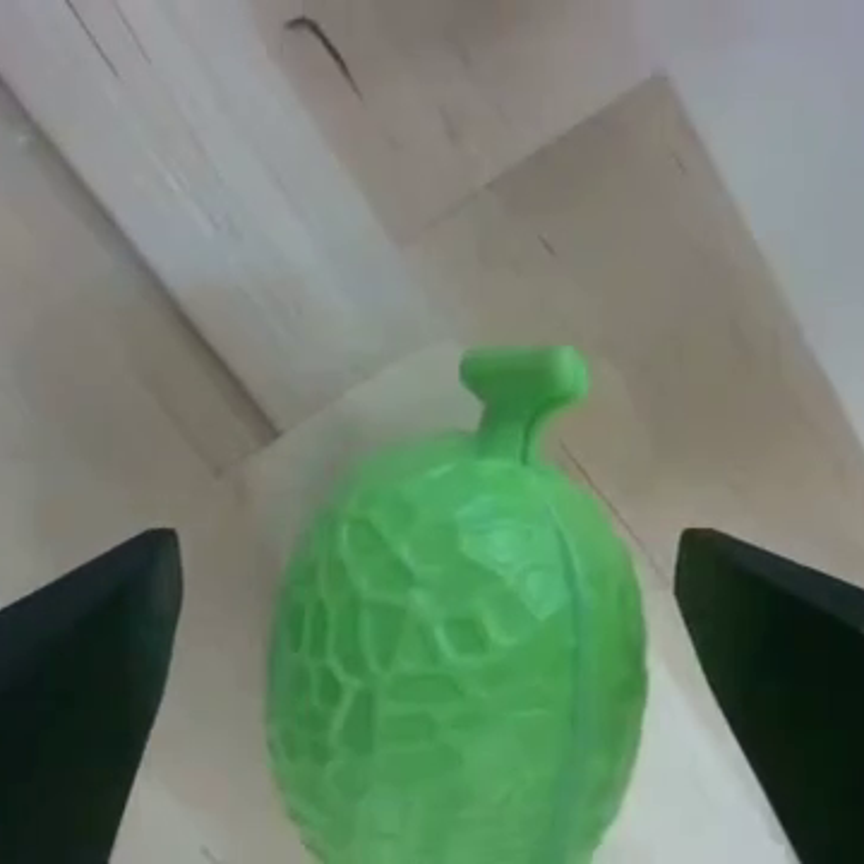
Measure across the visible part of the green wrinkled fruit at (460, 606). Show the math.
Physical size ≈ 4.3 cm
Edges: (279, 606), (639, 606)
Size in pixels = 639 - 279 = 360 px
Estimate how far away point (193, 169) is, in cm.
11.2
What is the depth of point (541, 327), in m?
0.117
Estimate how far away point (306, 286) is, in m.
0.116
